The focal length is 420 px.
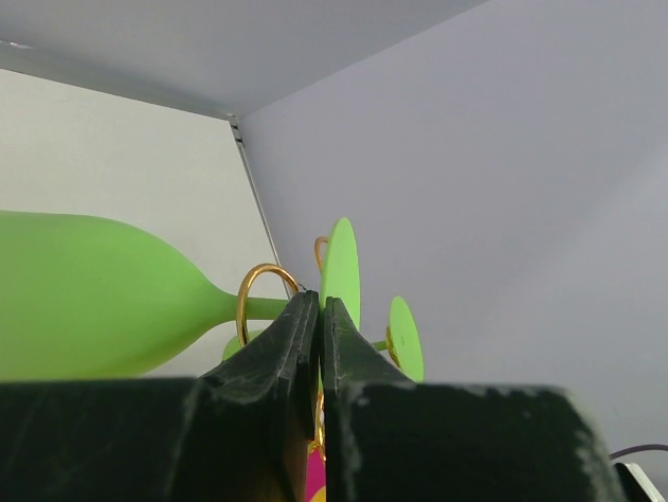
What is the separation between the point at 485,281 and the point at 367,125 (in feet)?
1.286

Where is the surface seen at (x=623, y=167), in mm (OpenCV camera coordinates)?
(507, -146, 717)

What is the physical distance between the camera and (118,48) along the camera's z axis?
0.530 metres

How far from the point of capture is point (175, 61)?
0.604 m

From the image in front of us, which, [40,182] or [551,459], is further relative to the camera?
[40,182]

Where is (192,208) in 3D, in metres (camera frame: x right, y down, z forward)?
(-0.229, -0.069, 0.670)

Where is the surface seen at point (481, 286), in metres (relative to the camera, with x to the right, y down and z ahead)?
(0.297, 0.072, 0.832)

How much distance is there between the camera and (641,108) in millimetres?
691

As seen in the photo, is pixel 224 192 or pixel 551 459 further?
pixel 224 192

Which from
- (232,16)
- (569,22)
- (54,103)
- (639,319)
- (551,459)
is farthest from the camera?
(639,319)

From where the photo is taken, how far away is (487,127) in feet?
2.522

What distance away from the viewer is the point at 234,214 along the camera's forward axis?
2.550ft

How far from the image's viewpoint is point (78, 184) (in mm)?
491

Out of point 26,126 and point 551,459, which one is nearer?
point 551,459

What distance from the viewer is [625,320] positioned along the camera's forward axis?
0.768 m

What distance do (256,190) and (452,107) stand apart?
44.5cm

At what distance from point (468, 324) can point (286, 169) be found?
50.8cm

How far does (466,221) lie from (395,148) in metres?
0.202

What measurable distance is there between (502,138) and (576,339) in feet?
1.369

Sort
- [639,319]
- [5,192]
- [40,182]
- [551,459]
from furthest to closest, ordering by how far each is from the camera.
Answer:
[639,319] → [40,182] → [5,192] → [551,459]

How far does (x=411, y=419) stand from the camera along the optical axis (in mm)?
32

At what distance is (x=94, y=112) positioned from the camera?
543mm

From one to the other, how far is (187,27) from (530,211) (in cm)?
64.6
